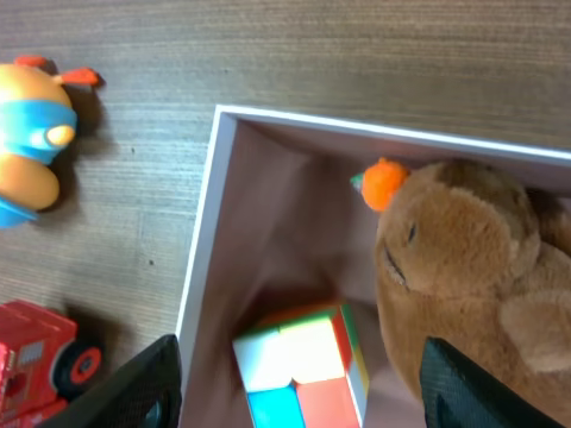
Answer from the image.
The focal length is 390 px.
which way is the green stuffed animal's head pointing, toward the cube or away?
The stuffed animal is brown, not green
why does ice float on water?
Water expands as it freezes, so ice is less dense than liquid water.
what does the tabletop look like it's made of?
It looks like wood or a wood-grain laminate.
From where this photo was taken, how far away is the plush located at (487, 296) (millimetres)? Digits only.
131
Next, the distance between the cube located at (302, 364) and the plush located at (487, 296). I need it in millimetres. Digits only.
84
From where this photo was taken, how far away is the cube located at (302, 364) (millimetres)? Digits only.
172
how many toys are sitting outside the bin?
Two in view
